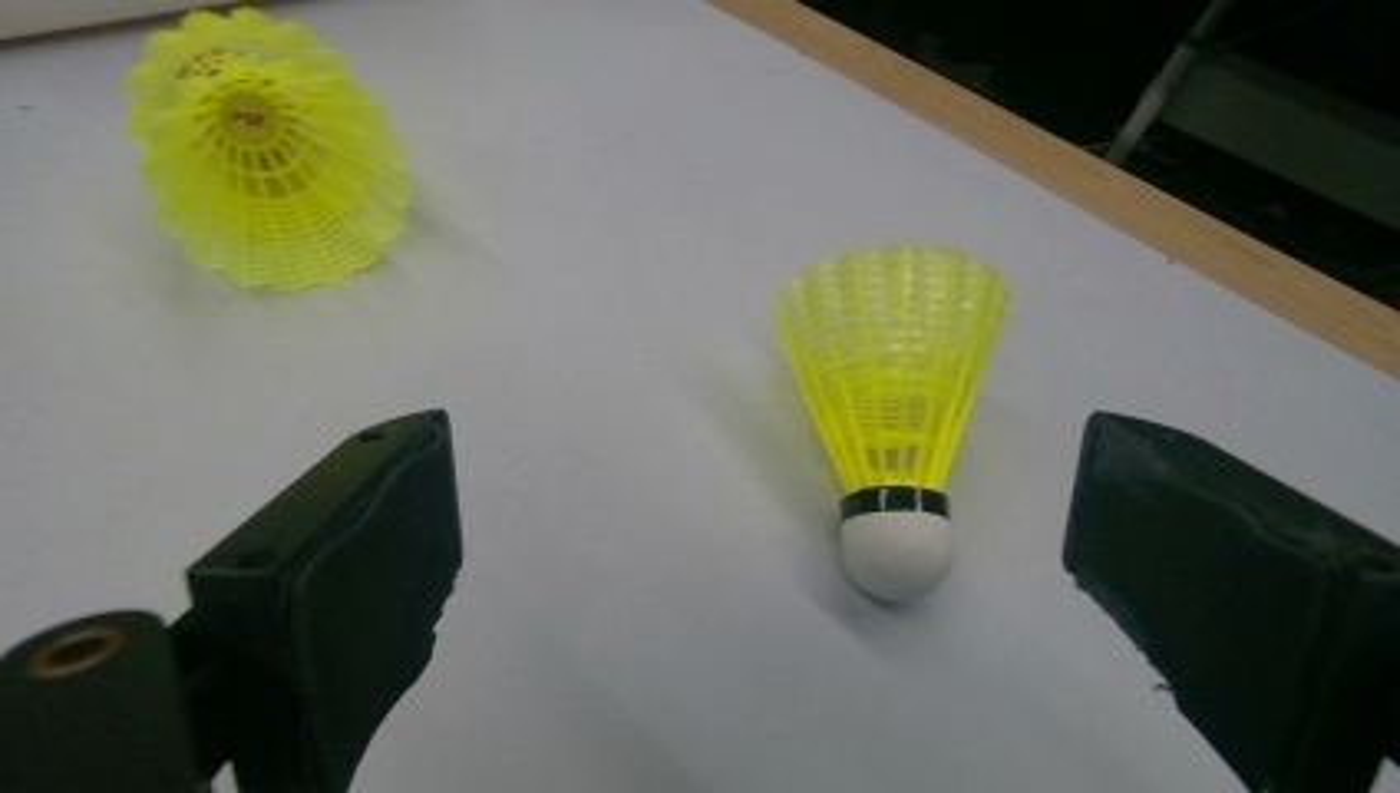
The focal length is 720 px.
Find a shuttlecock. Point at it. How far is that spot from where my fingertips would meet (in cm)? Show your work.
Where the fingertips would meet: pixel (755, 438), depth ≈ 11.2 cm
Shuttlecock: pixel (886, 318), depth ≈ 17.6 cm
Ahead = object depth − fingertip depth = 17.6 − 11.2 = 6.4 cm
Right of the fingertips ≈ 3.7 cm
Down from the fingertips ≈ -2.5 cm
Total distance = √(ahead² + right² + down²) = √(6.4² + 3.7² + (-2.5)²) = 7.8 cm
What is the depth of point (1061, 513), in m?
0.21
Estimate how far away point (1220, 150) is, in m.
1.38
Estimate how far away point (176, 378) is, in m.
0.19
